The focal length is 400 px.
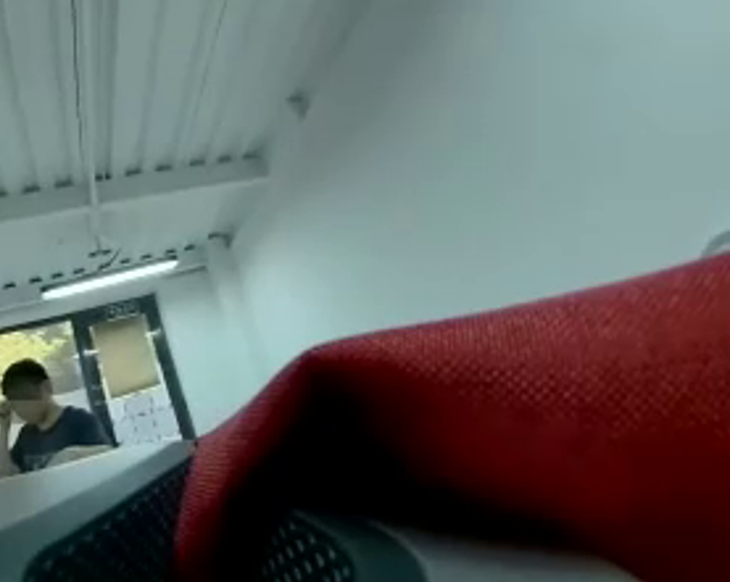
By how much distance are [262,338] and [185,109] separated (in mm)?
2288

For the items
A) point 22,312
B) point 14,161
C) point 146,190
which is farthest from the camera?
point 22,312

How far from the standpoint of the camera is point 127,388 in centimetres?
345.5

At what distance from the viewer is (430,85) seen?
5.709 feet

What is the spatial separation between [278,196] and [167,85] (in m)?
1.28

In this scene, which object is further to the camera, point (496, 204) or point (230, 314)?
point (230, 314)

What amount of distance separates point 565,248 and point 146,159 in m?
2.43

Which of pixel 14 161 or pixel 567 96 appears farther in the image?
pixel 14 161

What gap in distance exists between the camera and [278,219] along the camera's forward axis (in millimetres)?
3049

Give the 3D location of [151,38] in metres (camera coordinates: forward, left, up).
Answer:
(1.501, 0.951, 1.251)

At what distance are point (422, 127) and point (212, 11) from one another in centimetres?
117.4

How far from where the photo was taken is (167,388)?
3.68 m

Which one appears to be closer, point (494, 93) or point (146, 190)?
point (494, 93)

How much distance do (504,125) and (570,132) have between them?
0.27m

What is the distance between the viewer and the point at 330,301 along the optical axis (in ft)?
9.05

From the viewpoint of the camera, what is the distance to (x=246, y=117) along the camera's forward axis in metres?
2.46

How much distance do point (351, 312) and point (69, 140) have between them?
205.5 cm

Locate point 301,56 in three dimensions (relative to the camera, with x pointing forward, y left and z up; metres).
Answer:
(2.193, 0.304, 1.426)

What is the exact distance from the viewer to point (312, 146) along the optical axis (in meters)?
2.50

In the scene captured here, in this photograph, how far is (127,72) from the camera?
1591mm

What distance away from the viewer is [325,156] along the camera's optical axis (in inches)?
95.82

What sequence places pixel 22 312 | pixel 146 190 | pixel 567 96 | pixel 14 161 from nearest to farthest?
pixel 567 96
pixel 14 161
pixel 146 190
pixel 22 312

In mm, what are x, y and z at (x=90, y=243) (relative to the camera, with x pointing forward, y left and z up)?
(2816, 2305, 385)
